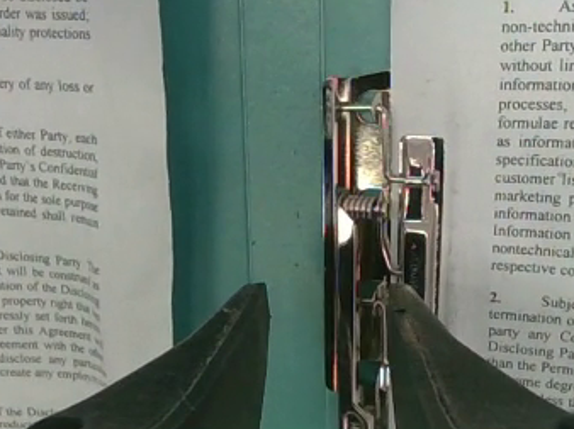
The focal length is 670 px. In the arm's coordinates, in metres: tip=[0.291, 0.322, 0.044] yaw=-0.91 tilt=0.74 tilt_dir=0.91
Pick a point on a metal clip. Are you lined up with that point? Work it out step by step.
Metal clip: at (384, 189)
Going straight down, the gripper lands at: (348, 276)
Error right in the image ≈ 0.009 m
Error up in the image ≈ 0.023 m
Image right, in the arm's axes = (cos(yaw), sin(yaw)) = (cos(-0.91), sin(-0.91)) = (0.614, -0.790)
Image up, in the arm's axes = (-sin(yaw), cos(yaw)) = (0.790, 0.614)
Move = error right × image right + error up × image up = 0.009 × (0.614, -0.790) + 0.023 × (0.790, 0.614) = (0.024, 0.007) m
Goal = tip + move = (0.291, 0.322) + (0.024, 0.007) = (0.315, 0.329) m
Length of the move = √(0.024² + 0.007²) = 0.025 m
Lined up (within 0.02 m)? 0.025 ≥ 0.02, so no
